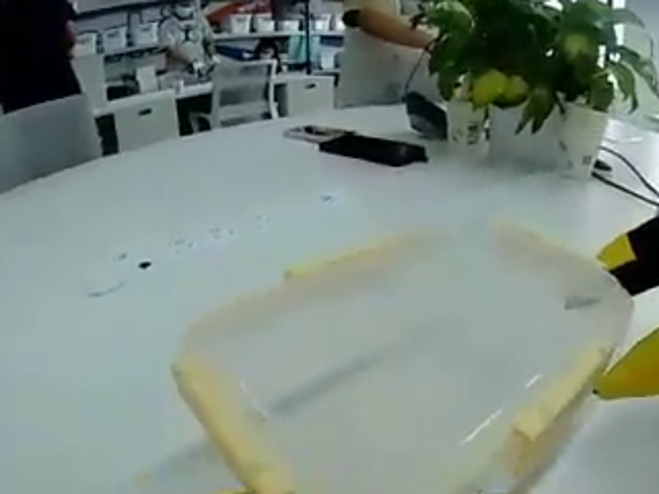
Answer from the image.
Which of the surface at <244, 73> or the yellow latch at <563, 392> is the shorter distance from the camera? It looks like the yellow latch at <563, 392> is nearer.
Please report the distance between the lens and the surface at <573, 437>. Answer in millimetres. Its depth is about 172 mm.
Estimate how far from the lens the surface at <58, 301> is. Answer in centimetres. 30.5 cm or so.
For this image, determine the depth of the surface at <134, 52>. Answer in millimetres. Roughly 4610 mm from the viewpoint.
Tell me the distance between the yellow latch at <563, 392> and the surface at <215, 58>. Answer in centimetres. My estimate is 477.1 cm.
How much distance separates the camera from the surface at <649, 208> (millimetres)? Approximately 480 mm.
